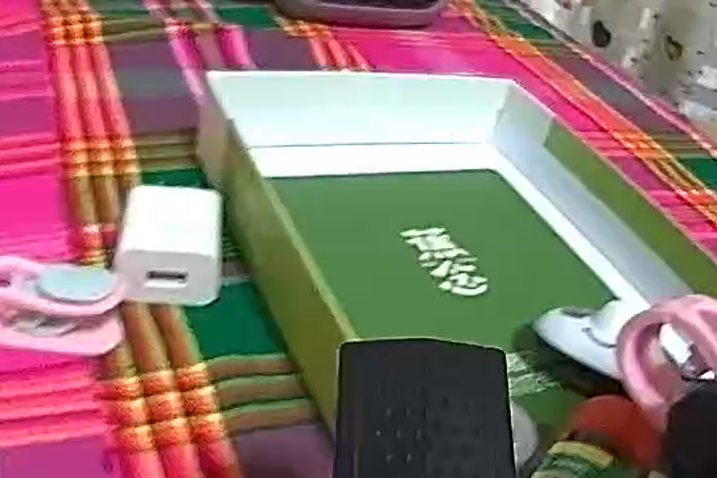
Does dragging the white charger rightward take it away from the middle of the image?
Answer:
No
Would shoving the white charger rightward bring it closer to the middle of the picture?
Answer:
Yes
